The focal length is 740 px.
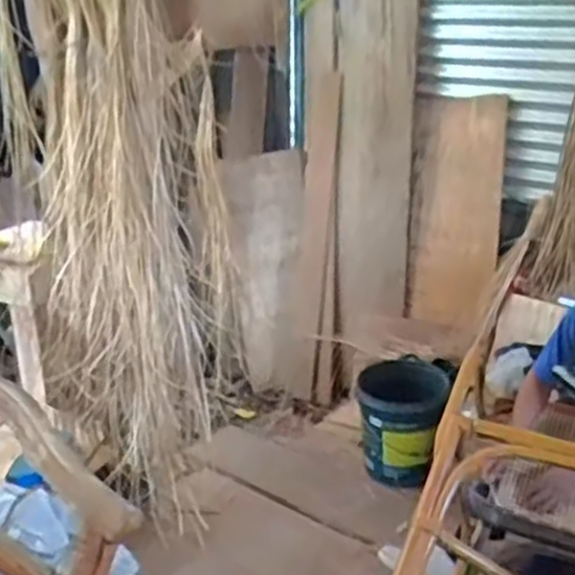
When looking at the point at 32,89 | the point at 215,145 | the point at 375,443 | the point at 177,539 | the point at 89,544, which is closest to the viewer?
the point at 89,544

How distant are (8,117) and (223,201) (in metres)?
1.084

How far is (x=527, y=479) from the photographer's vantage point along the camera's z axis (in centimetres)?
170.1

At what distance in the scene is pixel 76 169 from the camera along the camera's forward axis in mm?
1707

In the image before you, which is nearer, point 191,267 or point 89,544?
point 89,544

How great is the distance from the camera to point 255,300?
115.55 inches

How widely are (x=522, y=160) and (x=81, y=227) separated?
1.459 m

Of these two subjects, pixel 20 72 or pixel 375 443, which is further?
pixel 375 443

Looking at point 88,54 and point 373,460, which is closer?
point 88,54

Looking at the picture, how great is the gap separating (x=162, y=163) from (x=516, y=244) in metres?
1.265

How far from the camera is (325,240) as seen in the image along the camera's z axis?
9.366 ft

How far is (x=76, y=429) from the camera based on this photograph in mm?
2070

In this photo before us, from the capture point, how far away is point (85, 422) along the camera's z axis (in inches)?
80.63

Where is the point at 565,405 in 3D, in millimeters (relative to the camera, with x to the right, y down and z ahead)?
(693, 296, 1811)

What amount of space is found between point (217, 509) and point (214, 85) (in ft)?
5.174

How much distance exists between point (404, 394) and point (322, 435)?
0.473 m

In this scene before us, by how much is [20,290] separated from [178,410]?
866 millimetres

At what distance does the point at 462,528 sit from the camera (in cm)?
163.7

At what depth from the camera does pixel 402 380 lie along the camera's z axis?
7.074 feet

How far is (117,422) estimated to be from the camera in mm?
1955

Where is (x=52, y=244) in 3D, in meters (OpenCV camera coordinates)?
(-0.561, -0.103, 1.793)

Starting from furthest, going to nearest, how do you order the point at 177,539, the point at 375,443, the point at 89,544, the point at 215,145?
1. the point at 215,145
2. the point at 375,443
3. the point at 177,539
4. the point at 89,544

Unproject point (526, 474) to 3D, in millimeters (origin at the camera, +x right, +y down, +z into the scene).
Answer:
(561, 440, 1708)
